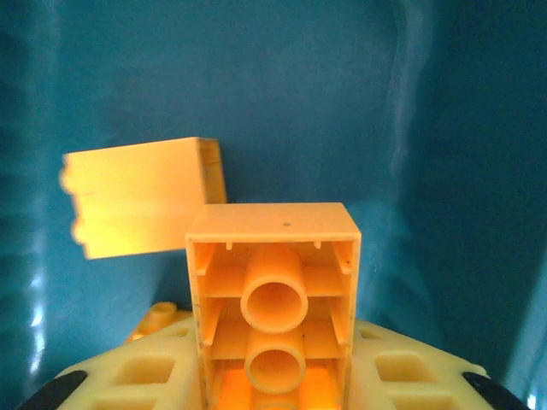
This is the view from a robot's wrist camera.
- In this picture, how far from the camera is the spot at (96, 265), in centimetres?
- 13 centimetres
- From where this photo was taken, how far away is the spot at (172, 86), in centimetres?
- 12 centimetres
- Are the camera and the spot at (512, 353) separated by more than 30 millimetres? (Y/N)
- Y
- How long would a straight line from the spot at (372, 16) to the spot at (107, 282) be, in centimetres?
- 14 centimetres
